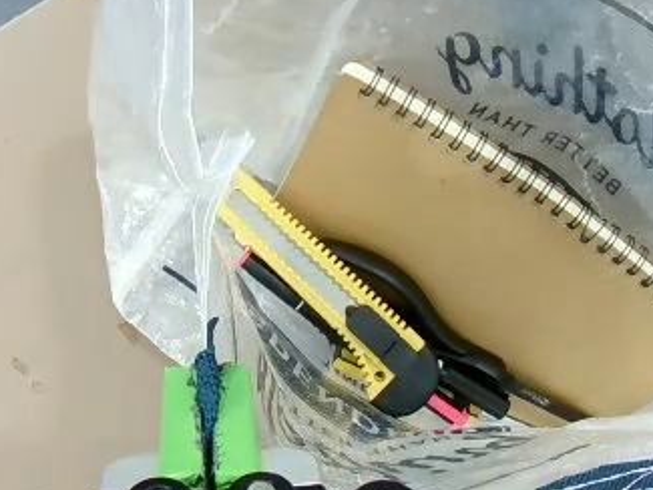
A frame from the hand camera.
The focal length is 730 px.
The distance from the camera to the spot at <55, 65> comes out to 15 inches.
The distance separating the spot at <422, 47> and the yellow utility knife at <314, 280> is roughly 4 inches.
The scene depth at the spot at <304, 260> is 11 inches.
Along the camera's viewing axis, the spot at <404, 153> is 11 inches out.
